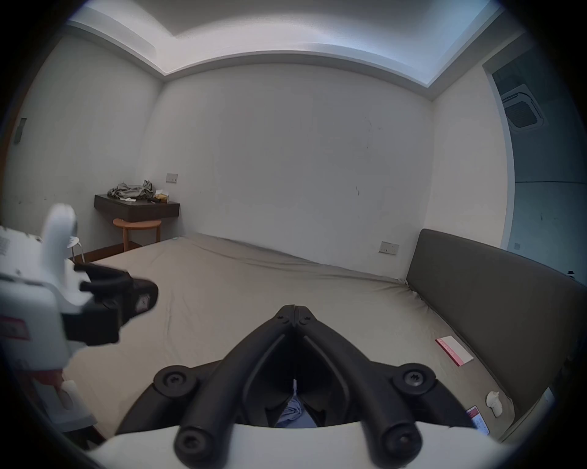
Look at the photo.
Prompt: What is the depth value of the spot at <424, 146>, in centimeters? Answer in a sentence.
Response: Along the camera's viewing axis, the spot at <424, 146> is 116.4 cm out.

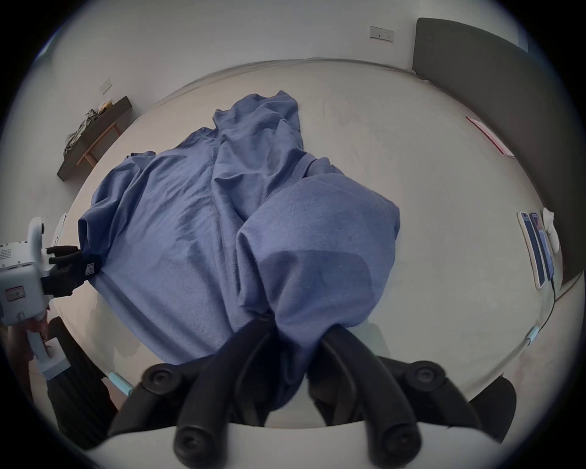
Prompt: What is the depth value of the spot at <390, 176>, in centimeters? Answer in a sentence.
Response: Along the camera's viewing axis, the spot at <390, 176> is 18.3 cm out.

